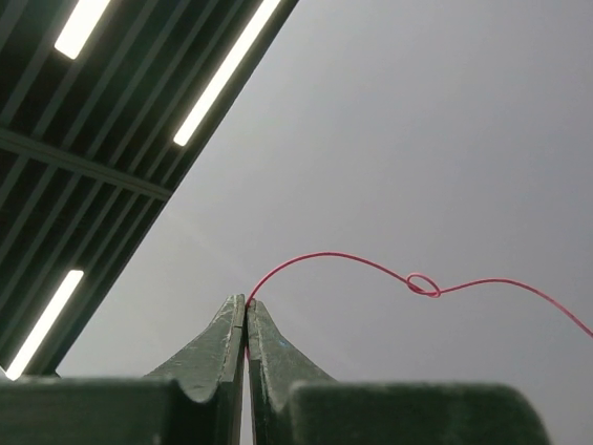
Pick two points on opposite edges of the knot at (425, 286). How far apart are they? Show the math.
True size ≈ 5.0 cm
Opposite edges: (406, 277), (441, 294)
Size in the image = √((441 − 406)² + (294 − 277)²) = 39 px
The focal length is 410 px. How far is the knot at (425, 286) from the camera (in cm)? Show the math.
Depth = focal length × true size ÷ size in the image = 410 × 5.0 ÷ 39 = 52.6 cm
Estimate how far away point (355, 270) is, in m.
0.602
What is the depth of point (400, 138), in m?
0.585
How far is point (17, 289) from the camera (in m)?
2.165
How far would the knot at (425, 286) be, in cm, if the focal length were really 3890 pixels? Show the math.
Depth = focal length × true size ÷ size in the image = 3890 × 5.0 ÷ 39 = 498.7 cm
